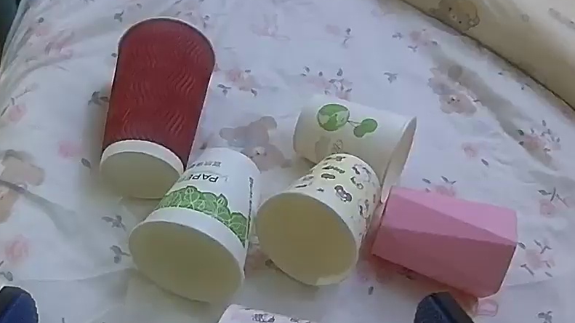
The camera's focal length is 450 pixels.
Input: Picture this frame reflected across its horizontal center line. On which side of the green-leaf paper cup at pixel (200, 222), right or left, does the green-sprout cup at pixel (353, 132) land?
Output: Right.
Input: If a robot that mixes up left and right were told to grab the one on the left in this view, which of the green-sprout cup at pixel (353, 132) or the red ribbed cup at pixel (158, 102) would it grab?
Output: The green-sprout cup.
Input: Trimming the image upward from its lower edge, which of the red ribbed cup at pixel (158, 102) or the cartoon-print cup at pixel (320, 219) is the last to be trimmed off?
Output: The red ribbed cup.
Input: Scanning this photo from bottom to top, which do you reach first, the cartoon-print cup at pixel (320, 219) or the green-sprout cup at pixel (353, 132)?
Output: The cartoon-print cup.
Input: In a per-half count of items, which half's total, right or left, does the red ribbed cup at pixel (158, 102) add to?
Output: Left.
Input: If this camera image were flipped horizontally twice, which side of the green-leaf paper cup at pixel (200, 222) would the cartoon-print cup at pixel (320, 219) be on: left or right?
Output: Right.
